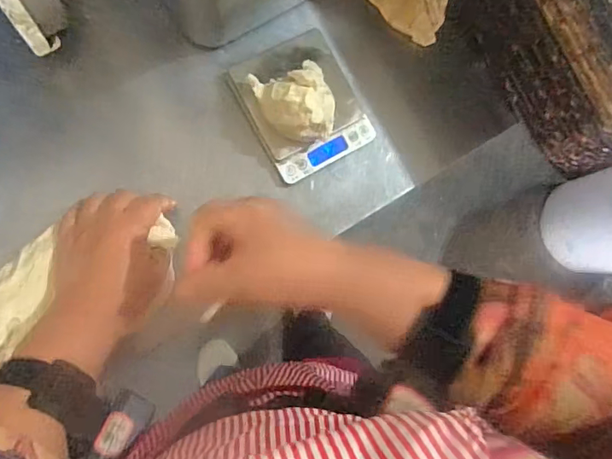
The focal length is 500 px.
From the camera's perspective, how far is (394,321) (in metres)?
0.290

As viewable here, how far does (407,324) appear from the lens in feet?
0.952

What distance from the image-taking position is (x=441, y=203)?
1.348 metres

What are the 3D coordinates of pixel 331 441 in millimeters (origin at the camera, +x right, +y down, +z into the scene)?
(12, 99, 232)

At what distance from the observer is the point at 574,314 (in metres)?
0.281

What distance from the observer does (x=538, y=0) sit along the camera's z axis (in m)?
0.423

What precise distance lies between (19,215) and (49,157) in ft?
0.201

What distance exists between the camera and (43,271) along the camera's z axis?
399 millimetres

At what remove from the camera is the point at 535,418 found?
0.916 feet

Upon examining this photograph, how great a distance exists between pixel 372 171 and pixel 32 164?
0.322m

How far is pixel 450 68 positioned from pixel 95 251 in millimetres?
411

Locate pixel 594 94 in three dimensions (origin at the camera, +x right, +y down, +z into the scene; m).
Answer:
(0.238, -0.112, 0.421)

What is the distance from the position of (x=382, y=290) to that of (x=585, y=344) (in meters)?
0.112

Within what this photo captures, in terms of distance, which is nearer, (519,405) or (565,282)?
(519,405)

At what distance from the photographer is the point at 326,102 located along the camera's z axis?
449 millimetres

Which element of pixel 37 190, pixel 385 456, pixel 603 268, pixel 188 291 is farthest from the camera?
pixel 603 268

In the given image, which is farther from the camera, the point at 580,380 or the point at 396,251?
the point at 396,251

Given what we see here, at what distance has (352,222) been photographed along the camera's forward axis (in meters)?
0.502

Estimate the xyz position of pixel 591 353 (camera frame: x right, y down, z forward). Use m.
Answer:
(0.155, 0.068, 0.274)

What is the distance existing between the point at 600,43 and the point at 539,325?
250mm

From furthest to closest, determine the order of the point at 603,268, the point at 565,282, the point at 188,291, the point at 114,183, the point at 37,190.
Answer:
the point at 565,282, the point at 603,268, the point at 114,183, the point at 37,190, the point at 188,291

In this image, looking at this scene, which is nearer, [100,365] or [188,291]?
[188,291]
